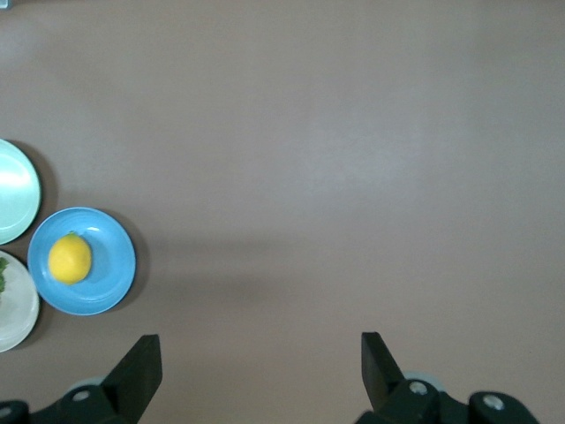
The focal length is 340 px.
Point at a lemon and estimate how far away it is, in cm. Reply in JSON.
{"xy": [71, 260], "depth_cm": 58.1}
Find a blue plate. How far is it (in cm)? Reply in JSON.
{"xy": [110, 265], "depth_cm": 62.7}
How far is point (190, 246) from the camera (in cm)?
62.4
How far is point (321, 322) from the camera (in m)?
0.622
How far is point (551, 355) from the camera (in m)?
0.606
